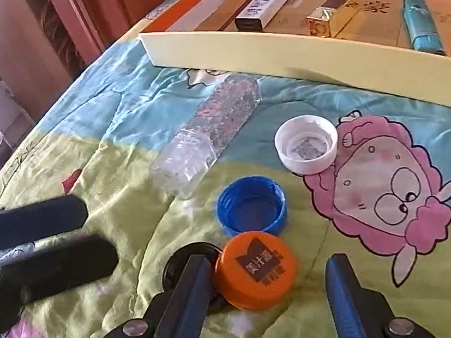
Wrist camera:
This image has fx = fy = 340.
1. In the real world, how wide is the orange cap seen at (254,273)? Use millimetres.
The width of the orange cap seen at (254,273) is 28 millimetres.
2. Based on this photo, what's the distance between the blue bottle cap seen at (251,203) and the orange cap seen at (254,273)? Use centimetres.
The actual distance between the blue bottle cap seen at (251,203) and the orange cap seen at (254,273) is close to 4.3 centimetres.
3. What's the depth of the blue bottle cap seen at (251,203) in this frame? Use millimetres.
The camera sees the blue bottle cap seen at (251,203) at a depth of 154 millimetres.
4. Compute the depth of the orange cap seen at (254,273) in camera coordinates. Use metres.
The distance between the lens and the orange cap seen at (254,273) is 0.118 metres.
